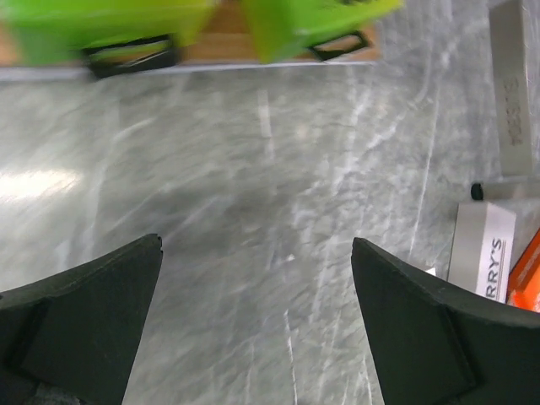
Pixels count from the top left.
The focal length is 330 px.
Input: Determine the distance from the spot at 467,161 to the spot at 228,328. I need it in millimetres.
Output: about 324 millimetres
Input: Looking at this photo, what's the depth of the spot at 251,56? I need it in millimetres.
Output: about 239 millimetres
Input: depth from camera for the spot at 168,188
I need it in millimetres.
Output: about 224 millimetres
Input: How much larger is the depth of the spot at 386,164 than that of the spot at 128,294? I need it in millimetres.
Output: about 201 millimetres
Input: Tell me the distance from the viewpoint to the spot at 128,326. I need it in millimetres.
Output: about 117 millimetres
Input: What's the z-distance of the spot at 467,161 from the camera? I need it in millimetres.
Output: about 378 millimetres
